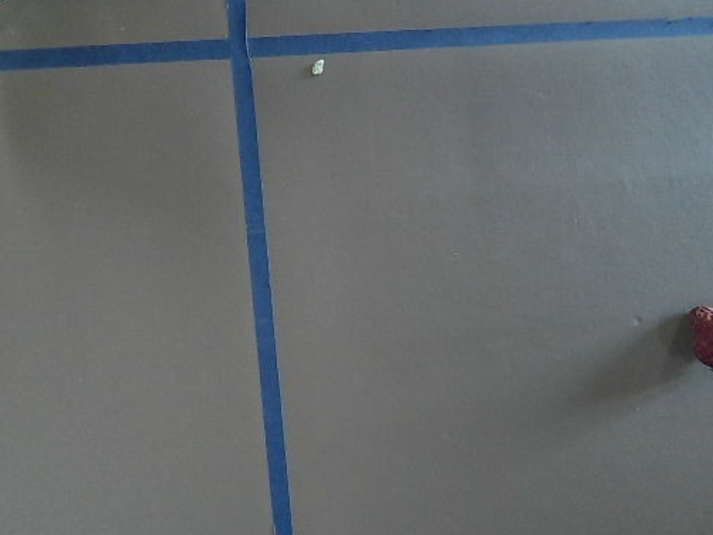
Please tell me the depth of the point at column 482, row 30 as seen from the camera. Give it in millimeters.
About 355mm.

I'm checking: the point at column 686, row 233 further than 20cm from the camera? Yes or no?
yes

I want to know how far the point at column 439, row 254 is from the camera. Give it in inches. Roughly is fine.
It's roughly 14in from the lens.

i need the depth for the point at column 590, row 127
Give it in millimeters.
Depth: 366mm.

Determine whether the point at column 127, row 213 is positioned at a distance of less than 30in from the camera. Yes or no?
yes

